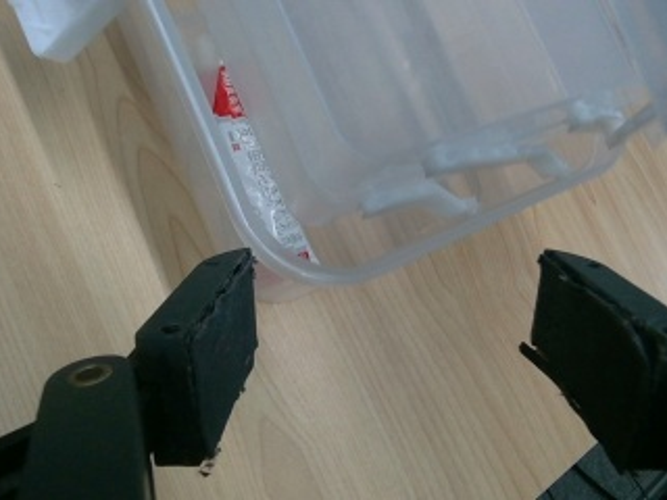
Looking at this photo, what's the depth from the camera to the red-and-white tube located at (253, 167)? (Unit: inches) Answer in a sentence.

The z-distance from the camera to the red-and-white tube located at (253, 167) is 8.9 inches.

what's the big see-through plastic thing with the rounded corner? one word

bin

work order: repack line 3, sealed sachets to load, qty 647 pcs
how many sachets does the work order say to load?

647 pcs

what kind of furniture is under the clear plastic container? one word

table

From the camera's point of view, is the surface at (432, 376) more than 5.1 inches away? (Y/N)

Y.

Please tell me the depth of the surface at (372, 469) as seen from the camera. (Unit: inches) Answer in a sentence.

The depth of the surface at (372, 469) is 9.1 inches.

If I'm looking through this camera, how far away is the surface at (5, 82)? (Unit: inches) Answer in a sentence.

Looking through the camera, the surface at (5, 82) is about 8.6 inches away.

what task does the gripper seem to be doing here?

it looks like it's reaching to pick up or place something around the clear plastic container.

